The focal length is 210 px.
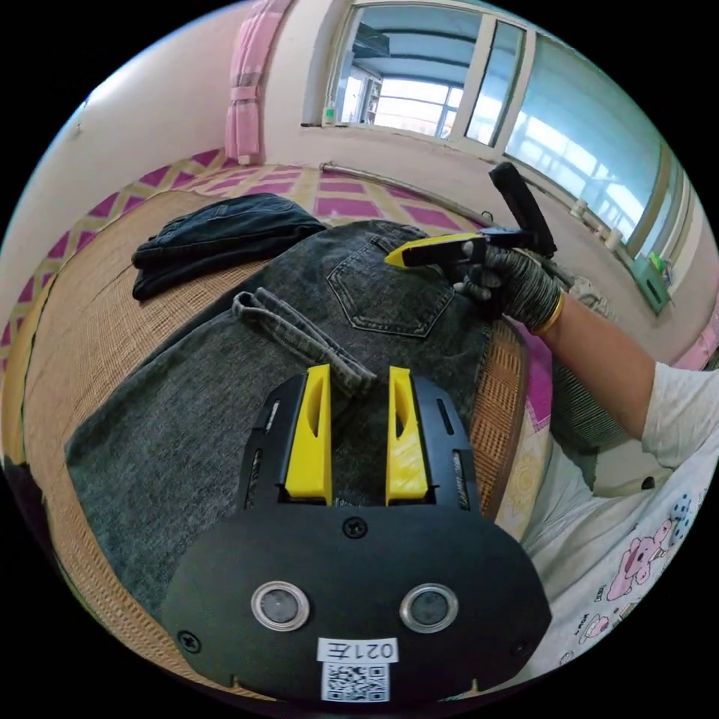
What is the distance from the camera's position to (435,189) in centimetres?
68.1

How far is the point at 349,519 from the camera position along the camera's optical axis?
2.00 inches

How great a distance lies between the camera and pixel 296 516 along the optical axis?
0.166 feet

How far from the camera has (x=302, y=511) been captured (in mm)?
52

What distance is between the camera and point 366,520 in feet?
0.164

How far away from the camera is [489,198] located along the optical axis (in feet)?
1.991

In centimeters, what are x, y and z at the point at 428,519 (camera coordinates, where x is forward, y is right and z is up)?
(4.9, 1.8, -4.3)

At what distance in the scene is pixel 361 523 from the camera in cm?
5.0

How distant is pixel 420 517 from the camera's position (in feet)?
0.164

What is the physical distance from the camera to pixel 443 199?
2.069ft
